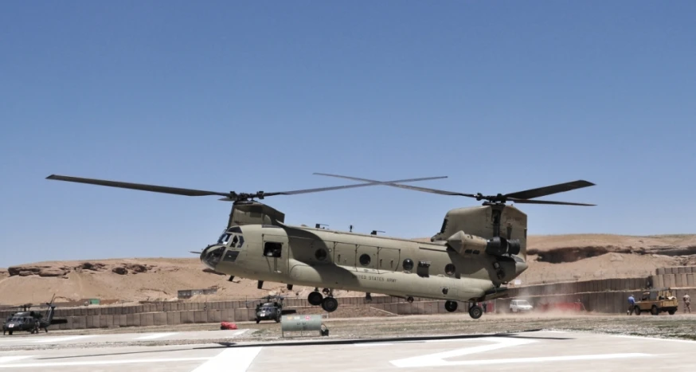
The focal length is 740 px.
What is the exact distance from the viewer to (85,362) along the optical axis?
21578 millimetres

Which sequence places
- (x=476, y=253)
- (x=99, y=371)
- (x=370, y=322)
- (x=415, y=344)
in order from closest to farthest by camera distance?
(x=99, y=371) < (x=415, y=344) < (x=476, y=253) < (x=370, y=322)

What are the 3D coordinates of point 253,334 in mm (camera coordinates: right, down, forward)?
(-4764, 7518, 37344)

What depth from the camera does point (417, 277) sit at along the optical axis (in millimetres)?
29562

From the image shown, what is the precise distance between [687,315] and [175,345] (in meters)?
28.7

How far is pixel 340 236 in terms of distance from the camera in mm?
29062

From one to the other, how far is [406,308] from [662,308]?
74.1ft

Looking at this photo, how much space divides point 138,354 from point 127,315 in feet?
121

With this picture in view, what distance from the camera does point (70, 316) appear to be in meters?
66.4

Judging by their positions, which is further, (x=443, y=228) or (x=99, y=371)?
(x=443, y=228)

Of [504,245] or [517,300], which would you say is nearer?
[504,245]

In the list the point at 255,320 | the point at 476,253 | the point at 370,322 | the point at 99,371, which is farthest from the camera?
the point at 255,320

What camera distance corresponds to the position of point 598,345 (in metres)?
22.6

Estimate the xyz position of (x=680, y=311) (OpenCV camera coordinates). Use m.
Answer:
(20.55, 7.78, 45.72)

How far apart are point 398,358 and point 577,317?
28.9m

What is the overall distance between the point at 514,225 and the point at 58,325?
4456cm

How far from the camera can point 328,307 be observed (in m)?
28.3

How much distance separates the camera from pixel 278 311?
182ft

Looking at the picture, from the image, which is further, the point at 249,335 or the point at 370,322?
the point at 370,322

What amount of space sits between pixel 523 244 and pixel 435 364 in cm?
1550

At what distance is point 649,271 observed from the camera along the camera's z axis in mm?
79688

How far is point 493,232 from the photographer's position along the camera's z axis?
1257 inches

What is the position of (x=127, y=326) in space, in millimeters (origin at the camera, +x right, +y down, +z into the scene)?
(-17833, 11351, 59906)
